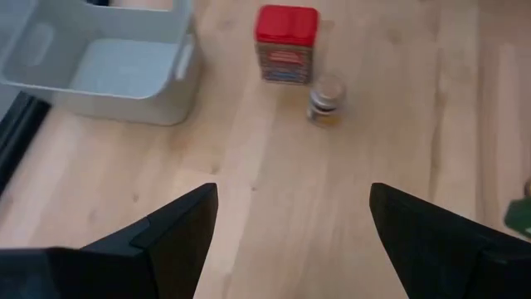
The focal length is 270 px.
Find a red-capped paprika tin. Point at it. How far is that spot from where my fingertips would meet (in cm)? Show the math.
Where the fingertips would meet: pixel (292, 199), depth ~ 11.0 cm
Red-capped paprika tin: pixel (286, 23), depth ~ 27.8 cm
Ahead = object depth - fingertip depth = 27.8 - 11.0 = 16.8 cm
Right of the fingertips ~ 0.9 cm
Down from the fingertips ~ -15.2 cm
Total distance = sqrt(ahead**2 + right**2 + down**2) = sqrt(16.8**2 + 0.9**2 + (-15.2)**2) = 22.7 cm
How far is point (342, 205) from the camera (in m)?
0.29
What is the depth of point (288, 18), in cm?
28.0
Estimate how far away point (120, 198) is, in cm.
31.2
